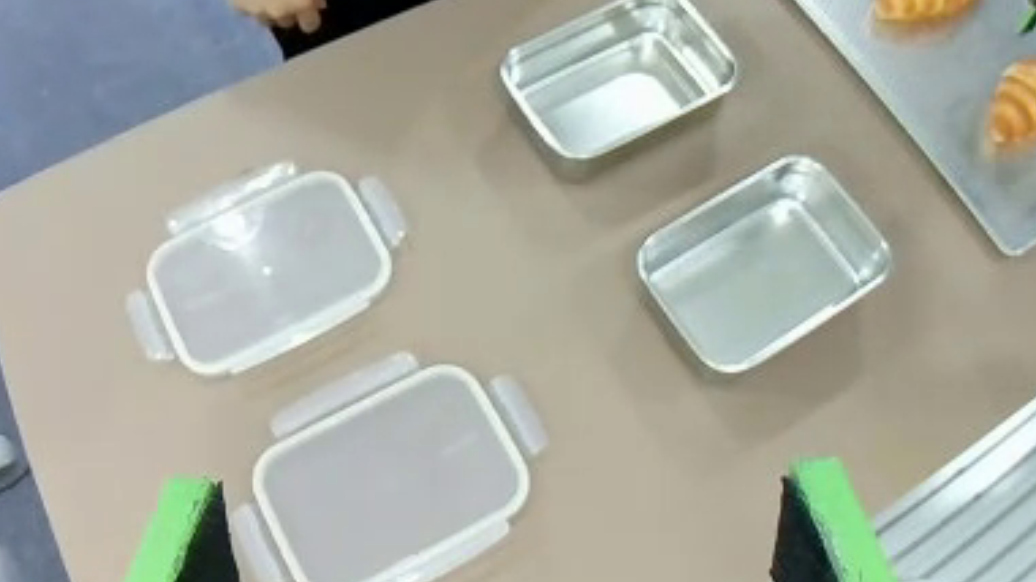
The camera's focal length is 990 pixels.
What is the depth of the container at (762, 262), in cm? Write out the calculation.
Actual size ≈ 13.0 cm
Edges: (720, 197), (809, 331)
Apparent size = √((809 - 720)² + (331 - 197)²) = 161 px
Depth = focal length · actual size / apparent size = 990 · 13.0 / 161 = 79.9 cm
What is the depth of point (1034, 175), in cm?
83.7
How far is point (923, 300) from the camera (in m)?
0.777
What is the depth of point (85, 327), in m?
0.763
